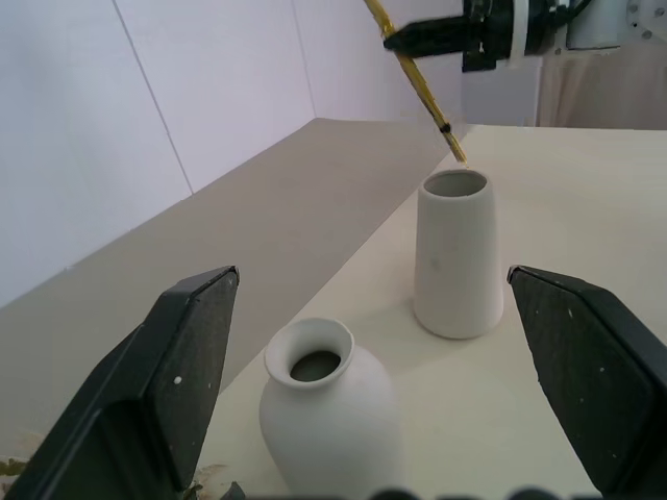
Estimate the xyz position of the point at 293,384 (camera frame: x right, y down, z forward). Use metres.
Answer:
(-0.020, 0.064, 0.196)

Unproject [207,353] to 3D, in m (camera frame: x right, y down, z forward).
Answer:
(-0.025, 0.020, 0.081)

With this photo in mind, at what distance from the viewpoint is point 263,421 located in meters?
0.219

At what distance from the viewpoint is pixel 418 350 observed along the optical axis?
1.212 ft

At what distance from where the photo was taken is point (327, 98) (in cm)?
102.2

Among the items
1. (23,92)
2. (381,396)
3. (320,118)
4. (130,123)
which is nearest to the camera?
(381,396)

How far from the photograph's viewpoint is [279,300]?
461 millimetres

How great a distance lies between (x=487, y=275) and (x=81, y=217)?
0.584m

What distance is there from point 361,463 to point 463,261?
0.174 m

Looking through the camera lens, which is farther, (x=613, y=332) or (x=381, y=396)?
(x=381, y=396)

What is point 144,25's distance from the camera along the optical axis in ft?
2.091

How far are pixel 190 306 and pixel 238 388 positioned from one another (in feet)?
1.064

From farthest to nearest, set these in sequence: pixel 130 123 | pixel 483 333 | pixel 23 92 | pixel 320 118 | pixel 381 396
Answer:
pixel 320 118 > pixel 130 123 > pixel 23 92 > pixel 483 333 > pixel 381 396

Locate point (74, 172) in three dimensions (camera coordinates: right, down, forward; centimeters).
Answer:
(-38.4, -11.8, 59.4)

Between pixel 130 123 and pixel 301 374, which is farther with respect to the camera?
pixel 130 123

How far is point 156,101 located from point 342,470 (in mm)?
663

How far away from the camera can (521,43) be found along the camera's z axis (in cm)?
29.7

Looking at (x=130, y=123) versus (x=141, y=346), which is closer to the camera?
(x=141, y=346)

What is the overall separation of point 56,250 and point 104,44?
1.032 feet

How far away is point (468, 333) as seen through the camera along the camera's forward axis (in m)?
0.360

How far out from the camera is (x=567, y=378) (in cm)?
8.0

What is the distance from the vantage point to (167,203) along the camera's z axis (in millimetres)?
725

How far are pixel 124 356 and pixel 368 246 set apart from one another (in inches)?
18.05
